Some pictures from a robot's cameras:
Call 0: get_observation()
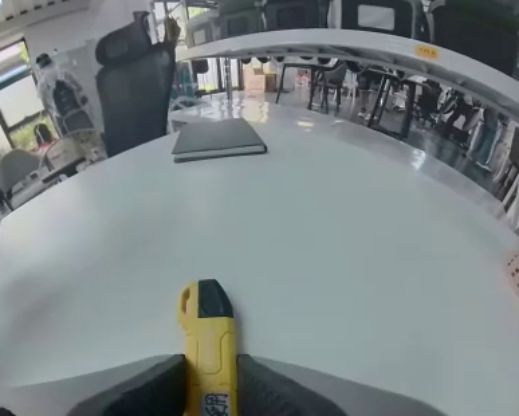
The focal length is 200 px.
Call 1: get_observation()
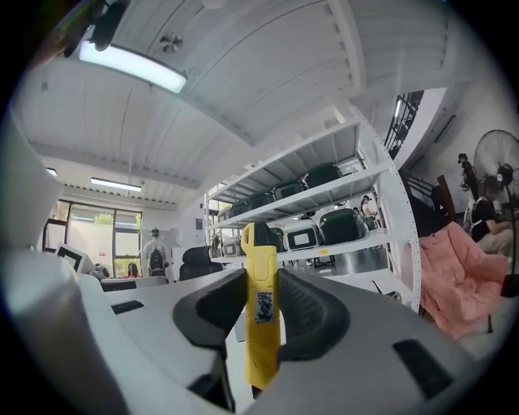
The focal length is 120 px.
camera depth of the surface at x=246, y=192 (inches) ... 72.0
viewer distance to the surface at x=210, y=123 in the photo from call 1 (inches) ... 59.6
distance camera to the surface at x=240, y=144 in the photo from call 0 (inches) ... 14.8
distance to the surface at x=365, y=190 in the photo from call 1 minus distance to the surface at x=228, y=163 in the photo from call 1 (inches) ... -58.8
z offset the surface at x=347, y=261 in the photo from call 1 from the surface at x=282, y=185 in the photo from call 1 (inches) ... 67.6
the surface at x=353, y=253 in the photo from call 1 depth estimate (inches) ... 132.3
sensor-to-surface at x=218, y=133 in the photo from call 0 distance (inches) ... 17.0
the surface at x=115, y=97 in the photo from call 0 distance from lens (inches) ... 31.9
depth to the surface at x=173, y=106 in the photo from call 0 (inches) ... 59.7
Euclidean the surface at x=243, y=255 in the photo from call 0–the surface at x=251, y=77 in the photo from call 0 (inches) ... 274.9
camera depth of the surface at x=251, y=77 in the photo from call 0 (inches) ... 233.7
